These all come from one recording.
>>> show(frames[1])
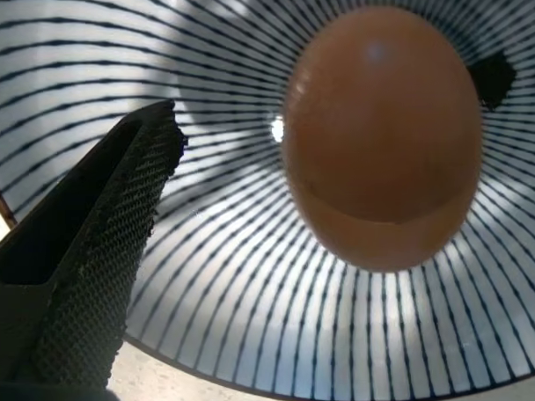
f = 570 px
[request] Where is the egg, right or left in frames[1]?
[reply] right
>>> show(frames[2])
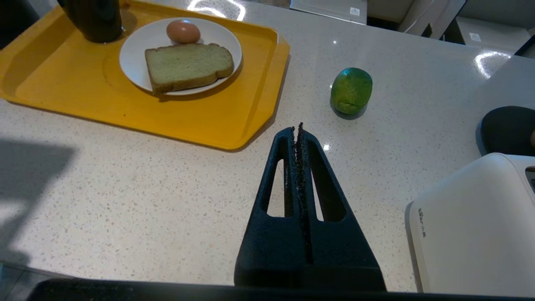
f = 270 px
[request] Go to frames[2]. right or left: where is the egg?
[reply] left
